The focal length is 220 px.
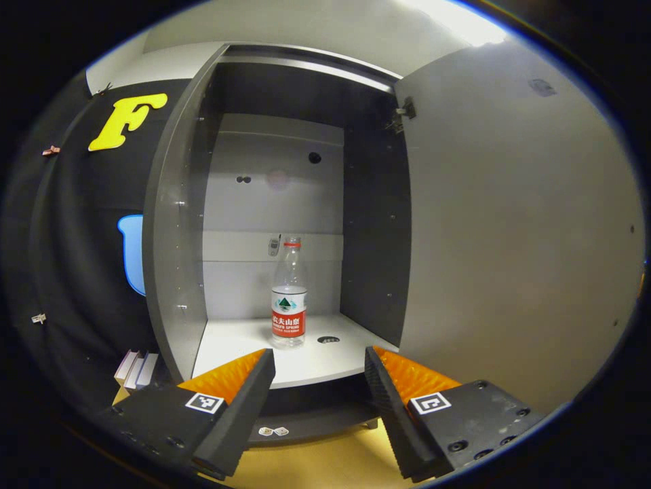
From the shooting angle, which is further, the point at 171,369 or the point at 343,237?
the point at 343,237

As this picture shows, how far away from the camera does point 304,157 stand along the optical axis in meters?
0.51

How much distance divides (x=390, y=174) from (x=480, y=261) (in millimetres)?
248

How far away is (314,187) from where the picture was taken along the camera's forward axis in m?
0.52

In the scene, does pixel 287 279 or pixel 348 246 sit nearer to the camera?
pixel 287 279

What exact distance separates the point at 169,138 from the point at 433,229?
14.21 inches

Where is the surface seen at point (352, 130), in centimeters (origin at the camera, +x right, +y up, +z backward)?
(7.4, 34.7, -50.4)

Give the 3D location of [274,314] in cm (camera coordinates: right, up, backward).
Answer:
(-8.7, -13.7, -35.1)

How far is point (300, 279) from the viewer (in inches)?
14.38

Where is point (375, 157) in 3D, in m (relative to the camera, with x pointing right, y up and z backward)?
(0.107, 0.211, -0.421)

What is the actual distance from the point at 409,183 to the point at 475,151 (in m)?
0.14

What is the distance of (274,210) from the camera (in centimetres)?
49.0

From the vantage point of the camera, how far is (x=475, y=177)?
0.709ft

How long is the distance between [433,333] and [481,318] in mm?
89

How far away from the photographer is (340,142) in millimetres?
546

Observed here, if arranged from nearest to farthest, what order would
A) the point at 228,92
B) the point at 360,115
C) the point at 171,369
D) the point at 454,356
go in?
the point at 171,369
the point at 454,356
the point at 228,92
the point at 360,115

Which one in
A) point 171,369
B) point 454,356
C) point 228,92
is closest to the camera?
point 171,369

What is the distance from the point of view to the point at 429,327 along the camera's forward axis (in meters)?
0.28

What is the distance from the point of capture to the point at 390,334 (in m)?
0.37

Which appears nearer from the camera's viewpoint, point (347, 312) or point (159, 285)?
point (159, 285)

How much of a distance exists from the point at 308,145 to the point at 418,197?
350mm

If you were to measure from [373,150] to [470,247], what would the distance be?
1.034 ft

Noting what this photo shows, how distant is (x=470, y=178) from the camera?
0.729 ft
